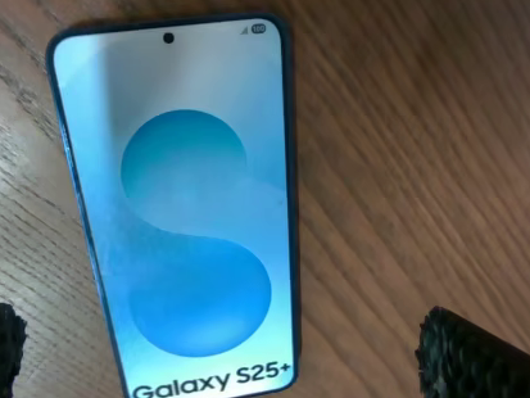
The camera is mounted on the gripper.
The gap between the jaw tips and the phone near (173, 87) is about 7.8 centimetres.
